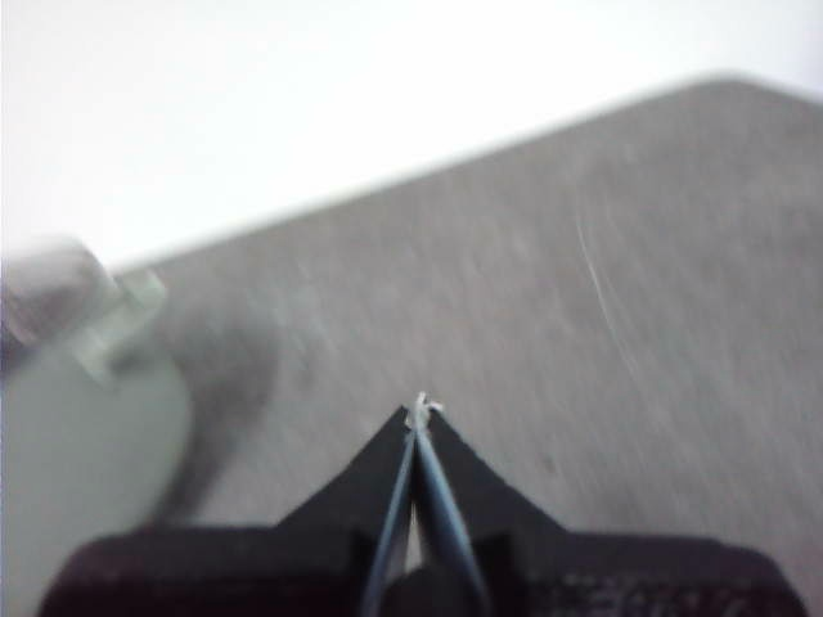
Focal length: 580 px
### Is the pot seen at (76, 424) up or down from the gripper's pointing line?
down

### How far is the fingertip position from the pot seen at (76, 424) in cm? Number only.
25

